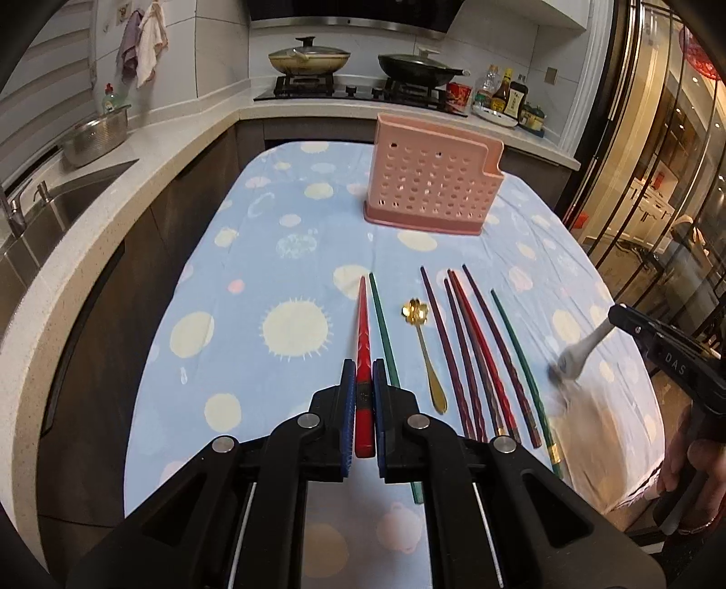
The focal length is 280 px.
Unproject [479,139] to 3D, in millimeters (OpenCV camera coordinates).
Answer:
(168, -224, 333)

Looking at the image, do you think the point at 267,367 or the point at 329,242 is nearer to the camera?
the point at 267,367

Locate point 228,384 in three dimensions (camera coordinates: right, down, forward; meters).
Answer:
(-0.116, 0.078, 0.210)

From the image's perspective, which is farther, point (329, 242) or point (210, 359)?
point (329, 242)

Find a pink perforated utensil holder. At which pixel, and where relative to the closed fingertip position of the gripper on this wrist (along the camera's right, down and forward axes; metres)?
[431, 186], offset (0.088, -0.174, 0.205)

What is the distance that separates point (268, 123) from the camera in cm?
71.1

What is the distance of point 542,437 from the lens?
0.668 feet

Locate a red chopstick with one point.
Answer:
[363, 335]

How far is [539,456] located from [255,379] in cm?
27.0

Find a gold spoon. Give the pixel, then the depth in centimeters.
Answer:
[424, 349], 25.8 centimeters

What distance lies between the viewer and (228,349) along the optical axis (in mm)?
231

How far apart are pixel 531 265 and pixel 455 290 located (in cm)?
16.5

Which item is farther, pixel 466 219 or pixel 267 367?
pixel 466 219

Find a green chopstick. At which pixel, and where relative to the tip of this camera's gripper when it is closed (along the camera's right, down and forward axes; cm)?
[384,326], offset (2.0, -0.3, 13.6)

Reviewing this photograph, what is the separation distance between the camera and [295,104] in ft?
2.211

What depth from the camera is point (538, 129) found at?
94.4cm

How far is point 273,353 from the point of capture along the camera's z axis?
0.775 feet

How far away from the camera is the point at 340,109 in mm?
700

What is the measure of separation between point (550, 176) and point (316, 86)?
1004mm

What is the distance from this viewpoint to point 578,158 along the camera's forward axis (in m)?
0.836

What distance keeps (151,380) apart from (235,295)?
12.7 centimetres

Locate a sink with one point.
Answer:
(55, 204)
